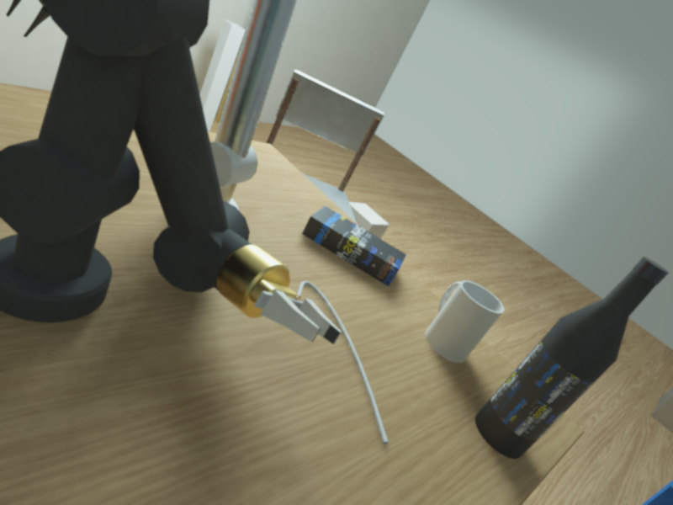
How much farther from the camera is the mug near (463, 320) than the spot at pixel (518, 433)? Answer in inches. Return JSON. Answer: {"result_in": 5.0}
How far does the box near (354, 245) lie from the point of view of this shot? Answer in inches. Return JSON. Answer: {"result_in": 33.7}
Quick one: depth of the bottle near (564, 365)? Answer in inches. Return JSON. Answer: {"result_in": 21.3}
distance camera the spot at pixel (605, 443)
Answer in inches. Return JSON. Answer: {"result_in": 87.6}
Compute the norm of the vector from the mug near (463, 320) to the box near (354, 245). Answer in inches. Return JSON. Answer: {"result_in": 9.8}
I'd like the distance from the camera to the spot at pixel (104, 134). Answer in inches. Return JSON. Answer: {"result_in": 15.2}
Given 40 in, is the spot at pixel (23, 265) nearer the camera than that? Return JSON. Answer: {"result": true}
